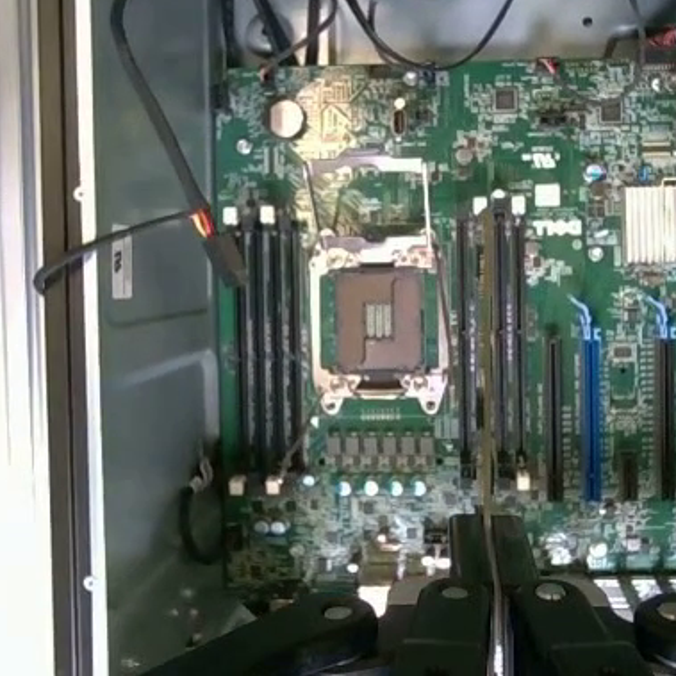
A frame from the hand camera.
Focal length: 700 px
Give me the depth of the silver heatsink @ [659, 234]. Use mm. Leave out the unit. 382
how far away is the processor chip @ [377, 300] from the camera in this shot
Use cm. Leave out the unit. 39.8
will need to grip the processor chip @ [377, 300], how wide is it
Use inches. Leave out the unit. 1.9
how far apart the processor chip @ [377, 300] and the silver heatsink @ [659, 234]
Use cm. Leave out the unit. 16.0
